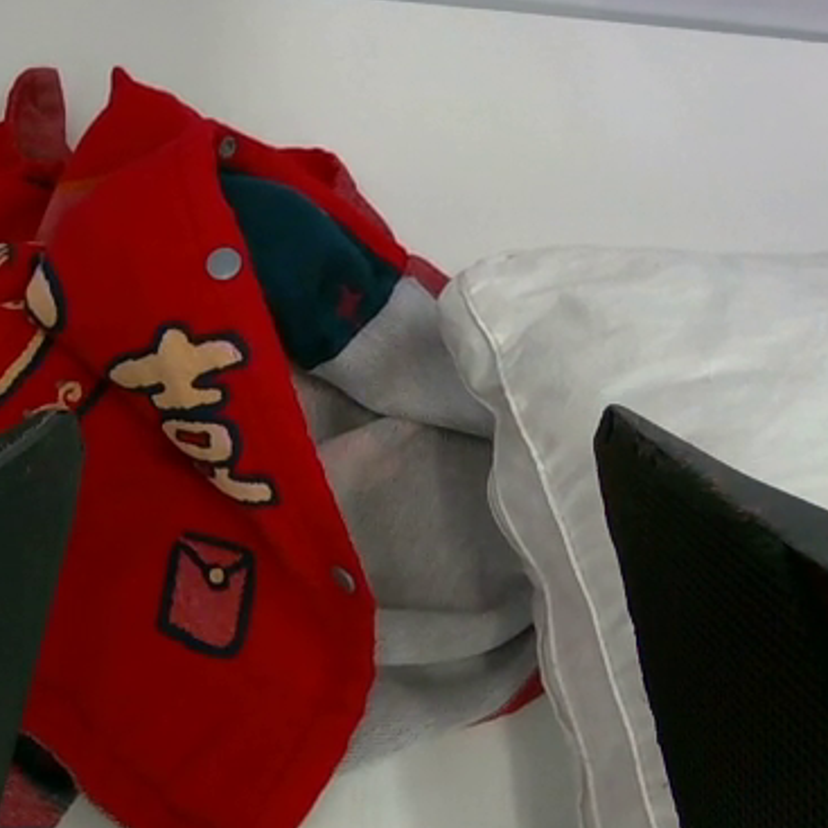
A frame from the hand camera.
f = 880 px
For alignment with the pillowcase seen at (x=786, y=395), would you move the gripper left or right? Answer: right
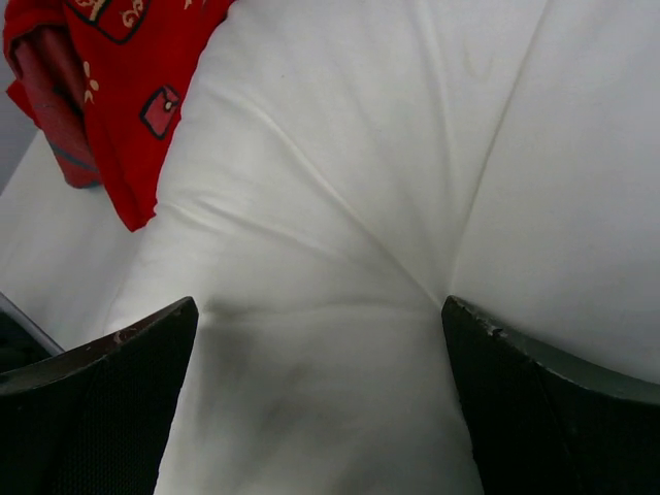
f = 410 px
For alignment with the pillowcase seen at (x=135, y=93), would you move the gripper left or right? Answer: left
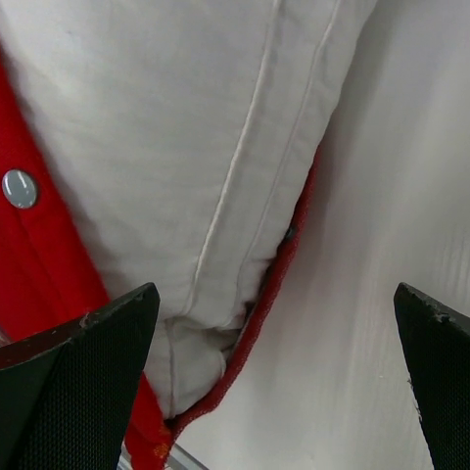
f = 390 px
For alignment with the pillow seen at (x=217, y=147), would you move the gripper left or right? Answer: left
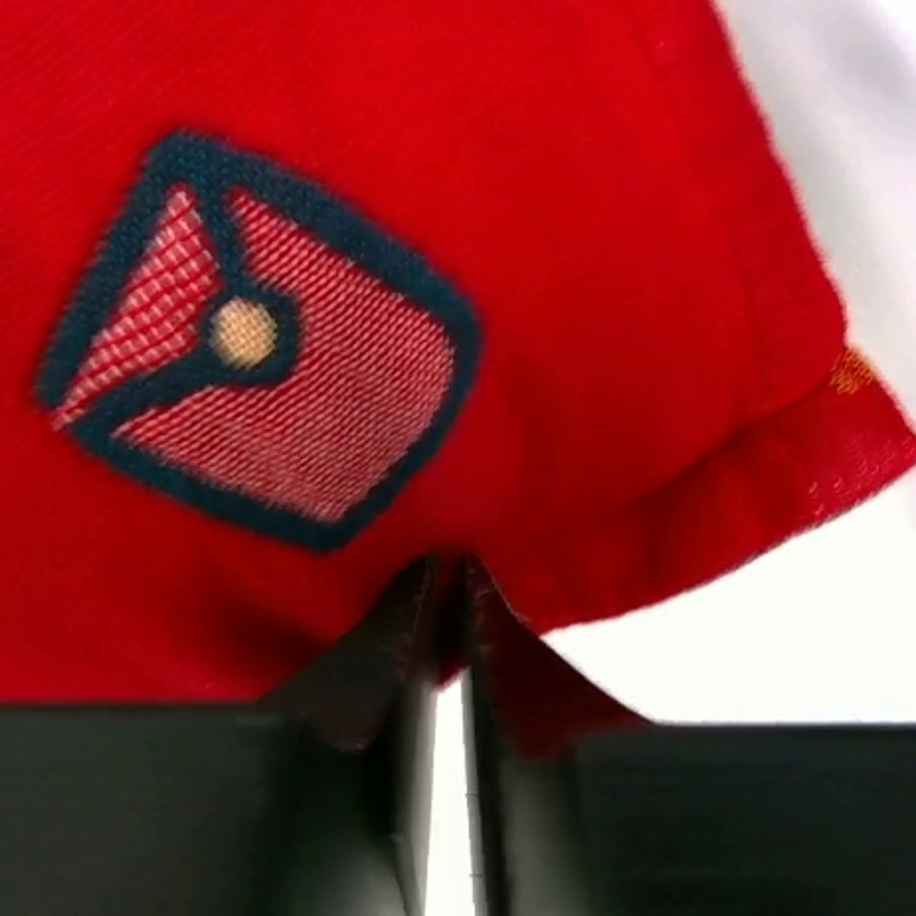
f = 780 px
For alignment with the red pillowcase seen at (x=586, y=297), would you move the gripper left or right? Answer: right
